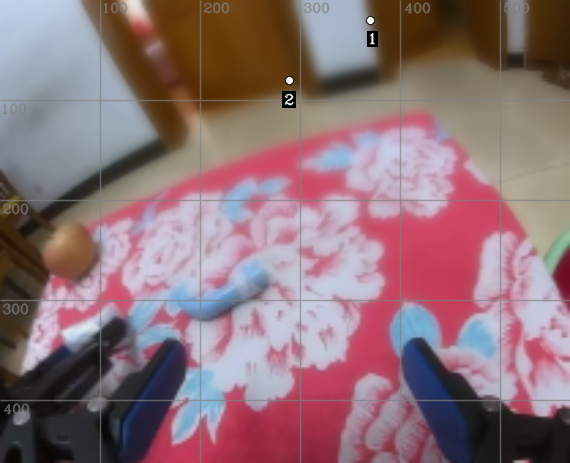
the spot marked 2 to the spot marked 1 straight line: 63.3 centimeters.
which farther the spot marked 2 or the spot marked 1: The spot marked 2.
